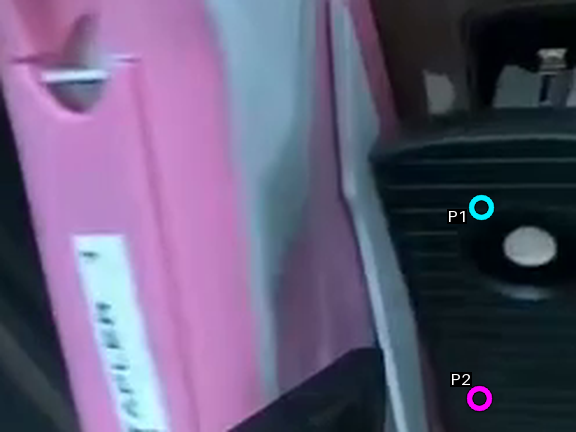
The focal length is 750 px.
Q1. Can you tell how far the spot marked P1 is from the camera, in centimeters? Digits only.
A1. 10.5

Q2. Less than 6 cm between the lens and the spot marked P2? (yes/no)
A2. no

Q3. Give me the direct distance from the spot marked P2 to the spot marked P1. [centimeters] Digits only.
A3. 3.8

